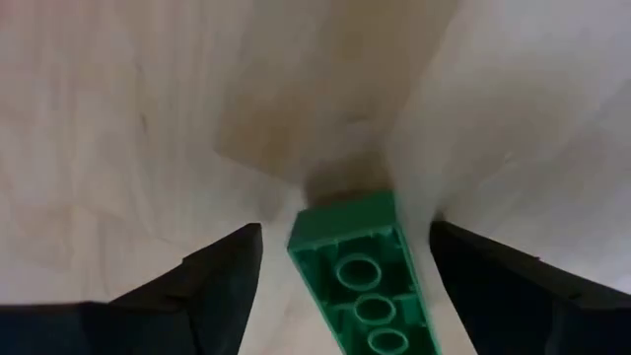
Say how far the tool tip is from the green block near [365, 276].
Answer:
about 2.2 centimeters
